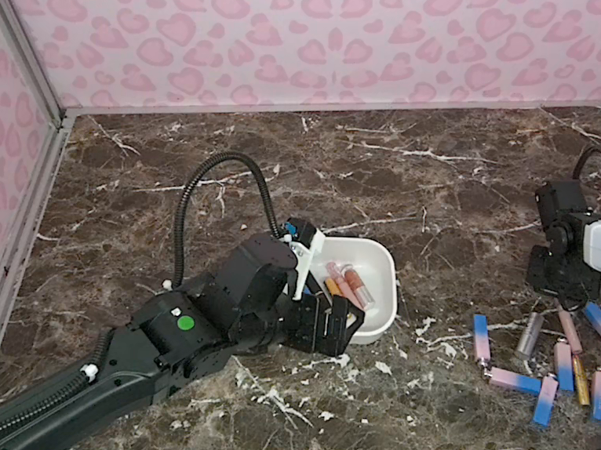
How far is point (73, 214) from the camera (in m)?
1.079
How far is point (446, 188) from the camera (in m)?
1.113
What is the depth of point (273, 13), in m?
1.110
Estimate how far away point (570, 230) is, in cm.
72.8
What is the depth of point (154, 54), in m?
1.173
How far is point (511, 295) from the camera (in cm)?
96.9
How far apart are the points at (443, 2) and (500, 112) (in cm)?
28.6
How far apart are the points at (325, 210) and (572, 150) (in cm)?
51.7
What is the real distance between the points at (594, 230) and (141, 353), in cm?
52.1
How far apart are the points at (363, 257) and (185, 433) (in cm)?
37.7
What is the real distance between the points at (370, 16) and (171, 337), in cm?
75.9
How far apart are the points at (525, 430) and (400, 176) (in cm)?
47.9
